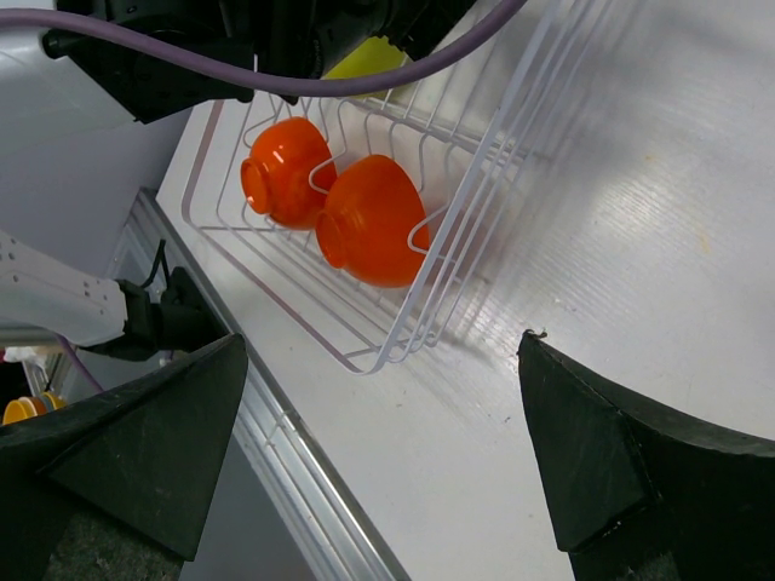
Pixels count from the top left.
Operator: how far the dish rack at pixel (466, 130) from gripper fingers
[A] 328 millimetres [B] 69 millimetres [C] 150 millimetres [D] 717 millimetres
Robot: A
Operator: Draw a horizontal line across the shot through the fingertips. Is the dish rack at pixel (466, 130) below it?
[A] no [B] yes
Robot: A
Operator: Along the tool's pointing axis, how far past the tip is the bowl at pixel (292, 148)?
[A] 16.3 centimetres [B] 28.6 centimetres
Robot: B
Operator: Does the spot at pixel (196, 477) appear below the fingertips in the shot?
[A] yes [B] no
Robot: A
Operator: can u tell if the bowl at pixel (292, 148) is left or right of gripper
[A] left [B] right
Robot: A
